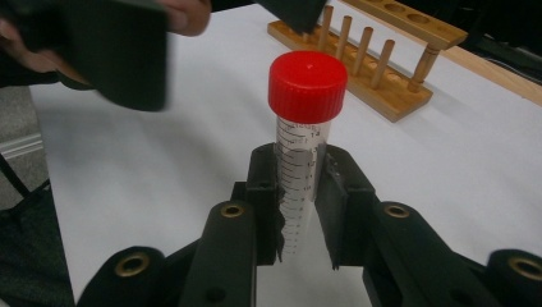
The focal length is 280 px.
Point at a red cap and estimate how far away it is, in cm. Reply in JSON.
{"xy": [307, 73], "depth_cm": 6.1}
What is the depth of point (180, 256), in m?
0.067
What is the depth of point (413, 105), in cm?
30.5
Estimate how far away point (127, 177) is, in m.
0.242
